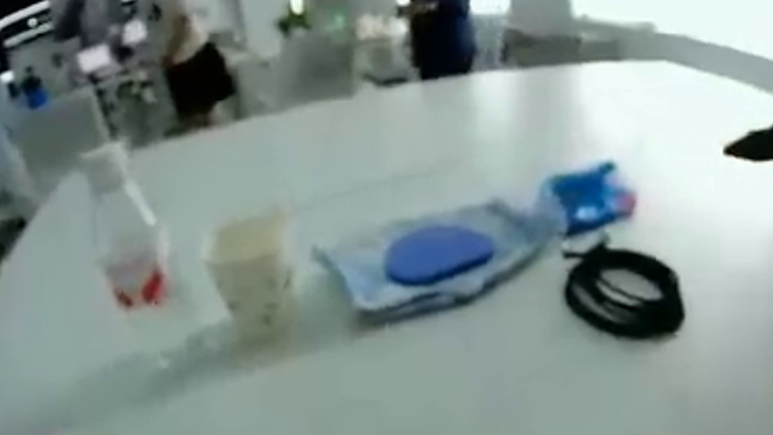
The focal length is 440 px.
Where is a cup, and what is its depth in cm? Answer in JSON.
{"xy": [245, 247], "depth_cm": 33.7}
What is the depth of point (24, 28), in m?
3.933
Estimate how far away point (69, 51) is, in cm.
235.3
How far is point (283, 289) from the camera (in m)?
0.337
